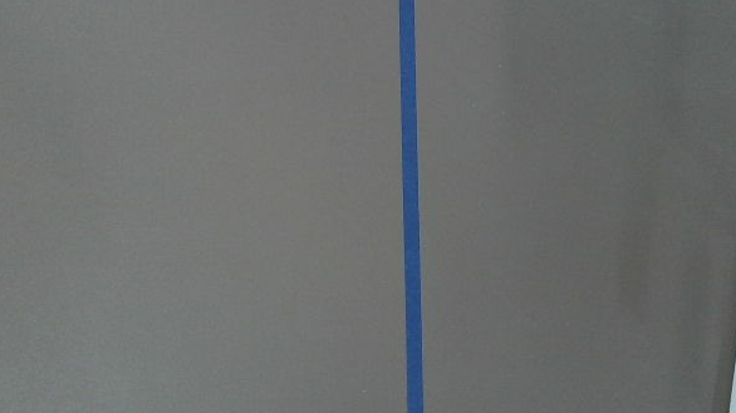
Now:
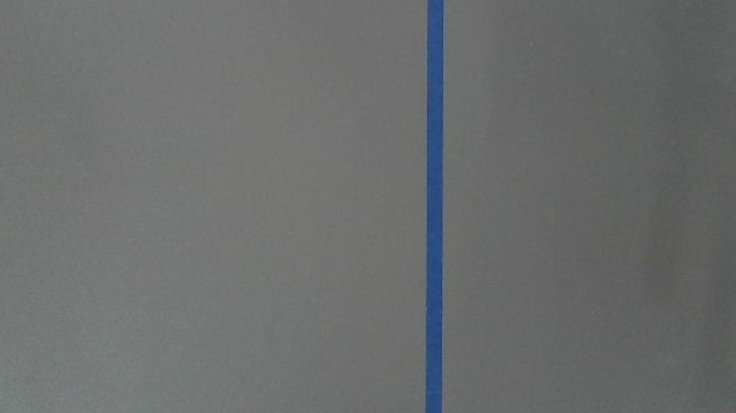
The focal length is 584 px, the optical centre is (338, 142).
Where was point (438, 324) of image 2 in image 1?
[418, 339]
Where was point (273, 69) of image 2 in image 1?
[253, 97]
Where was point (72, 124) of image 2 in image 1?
[62, 154]
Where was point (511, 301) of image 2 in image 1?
[488, 315]
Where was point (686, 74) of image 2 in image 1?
[650, 92]
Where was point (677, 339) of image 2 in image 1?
[651, 349]
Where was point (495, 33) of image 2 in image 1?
[465, 57]
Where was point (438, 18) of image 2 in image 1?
[410, 44]
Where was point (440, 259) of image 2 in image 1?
[417, 275]
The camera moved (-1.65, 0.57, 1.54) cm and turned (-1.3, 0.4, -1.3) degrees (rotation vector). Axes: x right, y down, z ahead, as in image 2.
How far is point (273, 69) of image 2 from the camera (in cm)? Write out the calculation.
Match in image 1: (253, 97)
Lens distortion: small
With the camera's turn undone = (253, 97) rotated by (1.3, -0.4, 1.3) degrees = (250, 82)
Parallax in x = 250 − 273 = -23 px
Pixels from centre = 250 − 338 = -88 px
Depth = (focal length × move right − pixels from centre × move ahead) / parallax = (584 × (-1.65) − (-88) × 1.54) / (-23) = (-963.6 − (-135.52)) / (-23) = -828.08 / (-23) = 36.0 cm
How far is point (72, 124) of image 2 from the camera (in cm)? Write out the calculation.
Match in image 1: (62, 154)
Lens distortion: small
With the camera's turn undone = (62, 154) rotated by (1.3, -0.4, 1.3) degrees = (57, 134)
Parallax in x = 57 − 72 = -15 px
Pixels from centre = 57 − 338 = -281 px
Depth = (focal length × move right − pixels from centre × move ahead) / parallax = (584 × (-1.65) − (-281) × 1.54) / (-15) = (-963.6 − (-432.74)) / (-15) = -530.86 / (-15) = 35.4 cm
